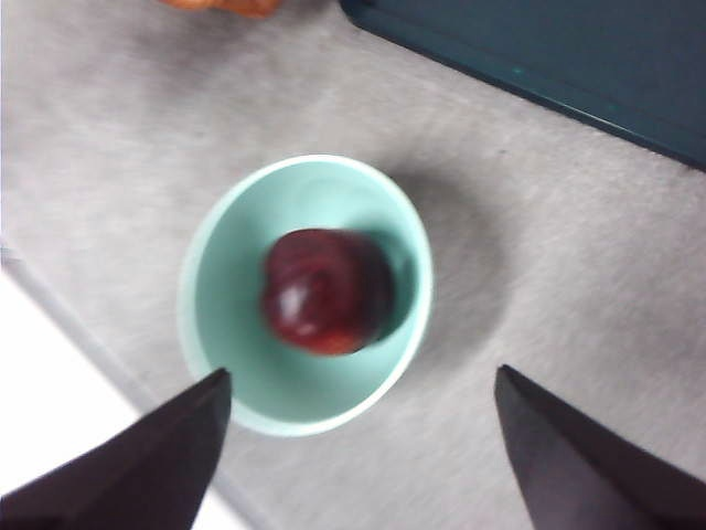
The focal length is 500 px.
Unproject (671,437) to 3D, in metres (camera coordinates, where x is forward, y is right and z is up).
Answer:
(0.202, 0.125, -0.071)

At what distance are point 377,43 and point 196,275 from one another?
16.6 centimetres

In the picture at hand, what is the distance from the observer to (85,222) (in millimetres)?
354

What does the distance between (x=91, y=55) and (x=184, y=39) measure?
92mm

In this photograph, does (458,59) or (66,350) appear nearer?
(458,59)

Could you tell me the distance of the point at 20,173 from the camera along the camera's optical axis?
0.392 m

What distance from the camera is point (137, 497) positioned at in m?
0.081

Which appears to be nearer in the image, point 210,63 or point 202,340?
point 202,340

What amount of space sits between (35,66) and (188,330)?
312mm

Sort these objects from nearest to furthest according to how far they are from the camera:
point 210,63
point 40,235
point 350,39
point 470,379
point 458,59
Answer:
1. point 470,379
2. point 458,59
3. point 350,39
4. point 210,63
5. point 40,235

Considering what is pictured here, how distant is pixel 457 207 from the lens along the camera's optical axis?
0.253 meters

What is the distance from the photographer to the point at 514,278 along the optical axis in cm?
23.6

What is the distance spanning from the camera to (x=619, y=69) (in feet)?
0.761

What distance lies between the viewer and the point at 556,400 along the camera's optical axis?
101 millimetres

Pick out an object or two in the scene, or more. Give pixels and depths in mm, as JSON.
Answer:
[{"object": "bowl", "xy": [220, 331], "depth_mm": 256}, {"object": "plum", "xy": [327, 290], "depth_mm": 211}]

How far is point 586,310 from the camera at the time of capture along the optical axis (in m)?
0.222

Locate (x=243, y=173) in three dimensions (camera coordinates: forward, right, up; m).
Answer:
(0.308, -0.073, 0.056)
